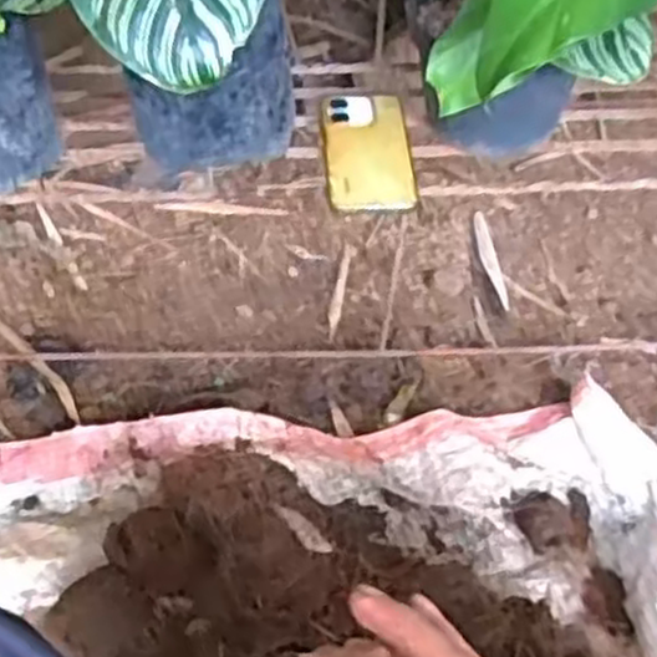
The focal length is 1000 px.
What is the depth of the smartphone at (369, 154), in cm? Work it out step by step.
Edge pixels: (371, 96), (370, 212)
True span parallel to the image plane ~ 10.6 cm
Apparent span = sqrt((371 - 370)**2 + (212 - 96)**2) = 116 px
Distance from the camera = focal length * true span / apparent span = 1000 * 10.6 / 116 = 91.4 cm
